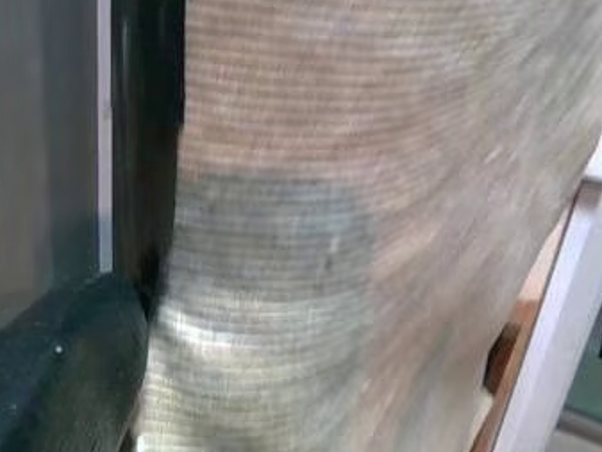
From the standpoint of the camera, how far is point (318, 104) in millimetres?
96

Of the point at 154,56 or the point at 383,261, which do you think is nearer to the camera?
the point at 154,56

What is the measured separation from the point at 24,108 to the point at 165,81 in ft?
0.10

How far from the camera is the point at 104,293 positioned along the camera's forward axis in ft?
0.29

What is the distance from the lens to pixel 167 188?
92mm

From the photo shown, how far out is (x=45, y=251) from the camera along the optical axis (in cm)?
11.4

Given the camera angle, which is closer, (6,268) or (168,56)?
(168,56)

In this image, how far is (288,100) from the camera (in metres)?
0.09

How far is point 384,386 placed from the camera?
14.0cm

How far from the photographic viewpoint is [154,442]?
0.10 metres

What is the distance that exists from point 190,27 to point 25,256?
0.168 ft

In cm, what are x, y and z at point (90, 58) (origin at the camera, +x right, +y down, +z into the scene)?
(-2.8, -2.3, 9.9)

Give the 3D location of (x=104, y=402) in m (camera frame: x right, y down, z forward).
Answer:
(-0.022, 0.020, 0.083)

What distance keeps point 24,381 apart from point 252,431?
48mm

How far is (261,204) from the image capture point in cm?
9.9

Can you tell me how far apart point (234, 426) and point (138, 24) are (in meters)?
0.06

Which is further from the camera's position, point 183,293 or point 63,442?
point 183,293

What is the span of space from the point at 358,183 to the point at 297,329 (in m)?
0.02

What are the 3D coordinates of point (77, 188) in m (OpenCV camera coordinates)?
(-0.033, -0.005, 0.109)

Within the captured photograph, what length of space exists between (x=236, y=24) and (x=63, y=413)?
0.157 feet

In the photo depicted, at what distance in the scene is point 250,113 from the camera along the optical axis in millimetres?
93
